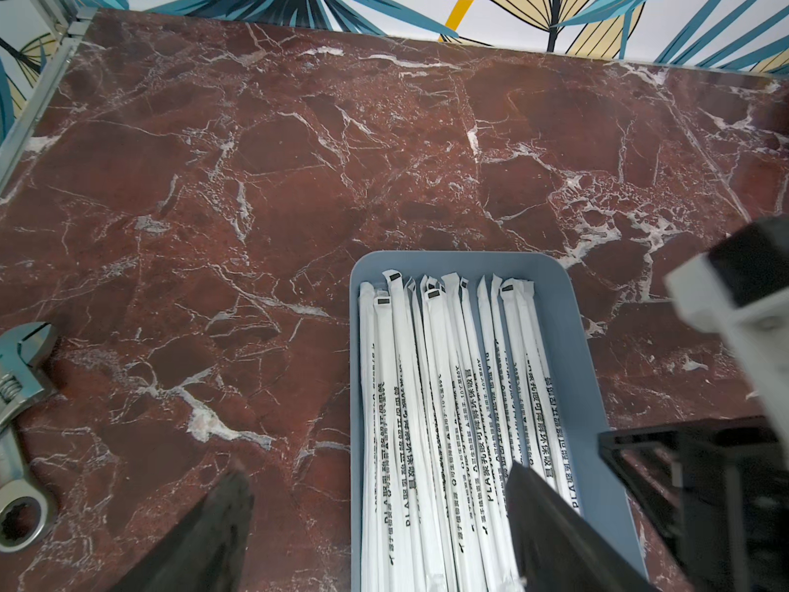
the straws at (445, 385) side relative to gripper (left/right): Right
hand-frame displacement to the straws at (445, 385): Right: 5.3 cm, down: 9.4 cm and forward: 14.6 cm
